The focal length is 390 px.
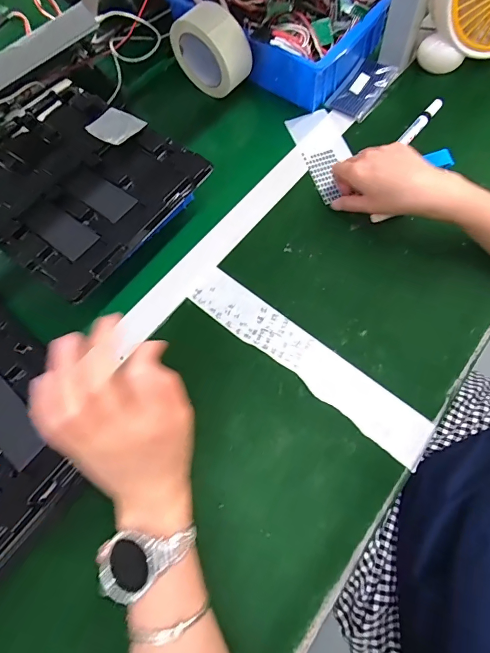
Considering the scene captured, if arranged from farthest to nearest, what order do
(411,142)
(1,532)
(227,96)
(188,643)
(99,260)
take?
(227,96)
(411,142)
(99,260)
(1,532)
(188,643)

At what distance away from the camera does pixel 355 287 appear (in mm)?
453

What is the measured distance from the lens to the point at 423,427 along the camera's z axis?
1.293ft

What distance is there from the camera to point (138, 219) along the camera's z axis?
0.430 metres

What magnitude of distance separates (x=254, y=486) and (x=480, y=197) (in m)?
0.371

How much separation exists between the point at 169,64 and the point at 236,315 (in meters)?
0.483

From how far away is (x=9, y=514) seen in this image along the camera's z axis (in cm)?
36.9

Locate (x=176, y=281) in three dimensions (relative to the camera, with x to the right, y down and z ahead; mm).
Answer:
(-82, -58, 484)

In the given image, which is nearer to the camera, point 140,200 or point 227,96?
point 140,200

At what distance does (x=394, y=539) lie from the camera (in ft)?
1.542

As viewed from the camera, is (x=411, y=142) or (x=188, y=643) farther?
(x=411, y=142)

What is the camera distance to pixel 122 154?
459 millimetres

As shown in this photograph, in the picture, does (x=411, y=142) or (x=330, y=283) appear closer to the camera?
(x=330, y=283)

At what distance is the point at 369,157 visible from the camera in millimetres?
410

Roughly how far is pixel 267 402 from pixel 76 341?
8.12 inches

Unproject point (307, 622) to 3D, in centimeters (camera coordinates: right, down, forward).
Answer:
(5.5, 24.4, 36.3)

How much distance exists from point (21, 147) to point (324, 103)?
41.6 cm

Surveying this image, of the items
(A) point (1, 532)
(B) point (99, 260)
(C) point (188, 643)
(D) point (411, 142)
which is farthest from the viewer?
(D) point (411, 142)

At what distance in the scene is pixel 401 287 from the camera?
44.4cm

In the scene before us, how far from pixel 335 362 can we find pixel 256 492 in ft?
0.484

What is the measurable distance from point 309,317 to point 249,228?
143mm

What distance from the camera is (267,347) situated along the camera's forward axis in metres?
0.441

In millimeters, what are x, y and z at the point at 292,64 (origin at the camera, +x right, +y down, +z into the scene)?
(64, -354, 478)
